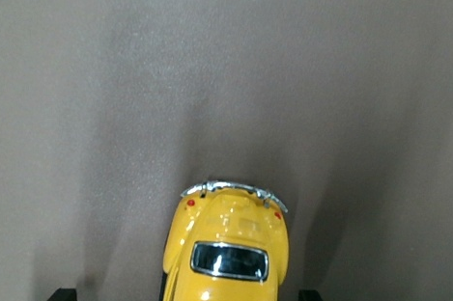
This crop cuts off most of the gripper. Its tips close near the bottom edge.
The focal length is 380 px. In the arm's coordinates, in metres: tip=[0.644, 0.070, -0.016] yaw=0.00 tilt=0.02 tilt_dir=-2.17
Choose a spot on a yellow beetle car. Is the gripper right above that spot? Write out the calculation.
Yellow beetle car: at (225, 259)
Going straight down, the gripper lands at: (189, 298)
Gap right in the image: about 0.016 m
Gap up in the image: about 0.033 m
Image right, in the arm's axes = (cos(yaw), sin(yaw)) = (cos(0.00), sin(0.00)) = (1.000, 0.000)
Image up, in the arm's axes = (-sin(yaw), cos(yaw)) = (0.000, 1.000)
Move = gap right * image right + gap up * image up = 0.016 * (1.000, 0.000) + 0.033 * (0.000, 1.000) = (0.016, 0.033) m
Goal = tip + move = (0.644, 0.070) + (0.016, 0.033) = (0.660, 0.103) m
Length of the move = sqrt(0.016^2 + 0.033^2) = 0.037 m
Lined up (within 0.02 m)? 0.037 >= 0.02, so no
